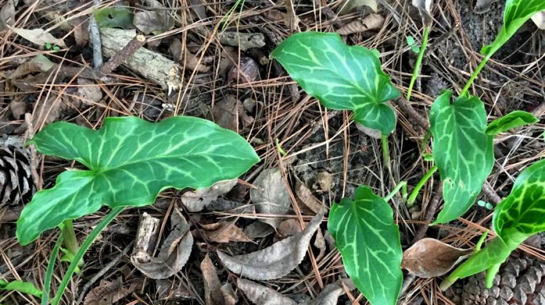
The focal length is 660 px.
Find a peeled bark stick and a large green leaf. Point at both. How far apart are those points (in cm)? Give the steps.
Peeled bark stick: at (141, 59), depth ≈ 61.2 cm
Large green leaf: at (129, 165), depth ≈ 48.7 cm
Gap across the image ≈ 9.7 cm
Depth gap = 61.2 - 48.7 = 12.5 cm
Straight-line distance = sqrt(gap across the image^2 + depth gap^2) = sqrt(9.7^2 + 12.5^2) = 15.8 cm
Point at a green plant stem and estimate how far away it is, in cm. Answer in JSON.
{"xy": [418, 61], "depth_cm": 55.7}
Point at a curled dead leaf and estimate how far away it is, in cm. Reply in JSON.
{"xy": [273, 256], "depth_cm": 56.2}
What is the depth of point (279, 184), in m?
0.585
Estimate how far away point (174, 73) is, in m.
0.613
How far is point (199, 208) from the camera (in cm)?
57.4
